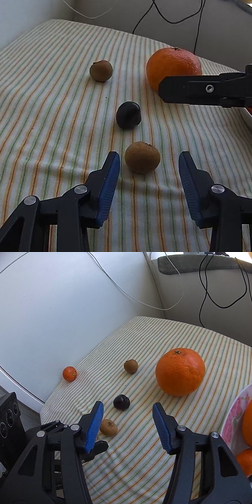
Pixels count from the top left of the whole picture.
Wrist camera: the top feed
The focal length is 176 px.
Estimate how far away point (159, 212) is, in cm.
11.2
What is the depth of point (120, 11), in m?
0.463
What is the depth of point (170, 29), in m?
0.509
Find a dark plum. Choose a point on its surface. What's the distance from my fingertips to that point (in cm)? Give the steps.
Where the fingertips would meet: at (149, 156), depth ≈ 13.1 cm
Dark plum: at (128, 115), depth ≈ 15.4 cm
Ahead = object depth − fingertip depth = 15.4 − 13.1 = 2.3 cm
Right of the fingertips ≈ -1.9 cm
Down from the fingertips ≈ -3.1 cm
Total distance = √(ahead² + right² + down²) = √(2.3² + (-1.9)² + (-3.1)²) = 4.3 cm
